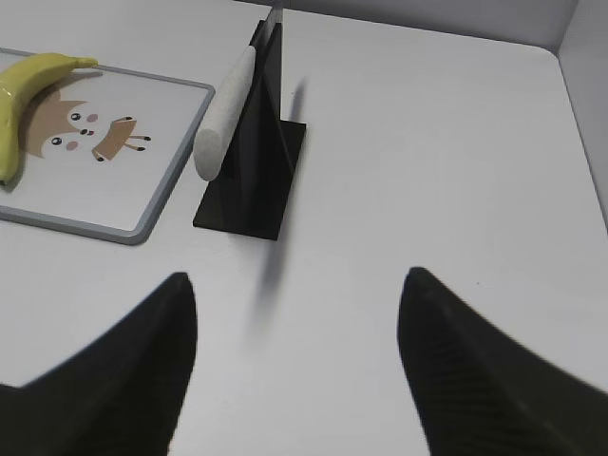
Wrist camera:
> How far forward until the jaws are level with the knife (inches)? Leave out the unit.
7.3
> Would you need to slide right to line up with the knife? (Y/N)
N
